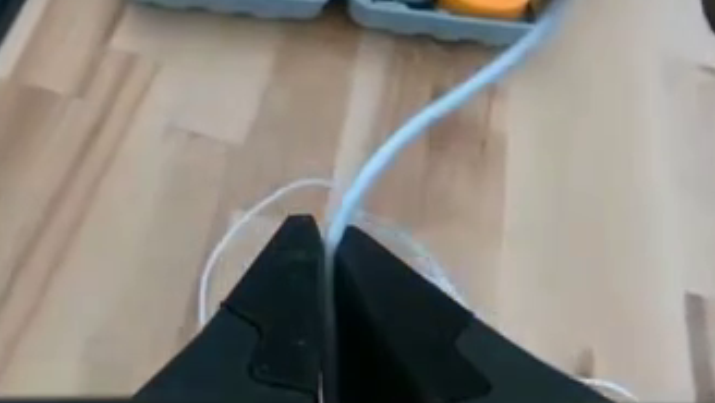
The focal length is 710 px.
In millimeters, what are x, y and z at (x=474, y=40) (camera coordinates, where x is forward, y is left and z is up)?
(407, -65, 92)

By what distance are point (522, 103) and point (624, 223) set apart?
0.266ft

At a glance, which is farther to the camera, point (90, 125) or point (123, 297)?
point (90, 125)

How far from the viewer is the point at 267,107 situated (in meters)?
0.360

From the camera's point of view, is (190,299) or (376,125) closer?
(190,299)

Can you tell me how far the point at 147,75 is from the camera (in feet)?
1.153

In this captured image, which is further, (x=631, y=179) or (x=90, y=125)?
(x=631, y=179)

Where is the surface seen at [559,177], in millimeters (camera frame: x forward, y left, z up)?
(385, -103, 14)

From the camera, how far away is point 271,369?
6.4cm

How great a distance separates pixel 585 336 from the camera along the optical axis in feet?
1.137

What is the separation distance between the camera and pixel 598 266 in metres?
0.366

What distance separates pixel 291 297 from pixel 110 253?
0.818 ft

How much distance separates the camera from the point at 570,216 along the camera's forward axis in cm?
37.5

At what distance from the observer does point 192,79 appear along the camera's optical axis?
1.174 feet

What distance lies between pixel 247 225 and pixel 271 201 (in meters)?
0.017

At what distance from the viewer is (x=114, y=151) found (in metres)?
0.328

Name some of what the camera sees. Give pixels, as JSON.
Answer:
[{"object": "cord", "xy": [406, 133]}]

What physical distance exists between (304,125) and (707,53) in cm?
26.3
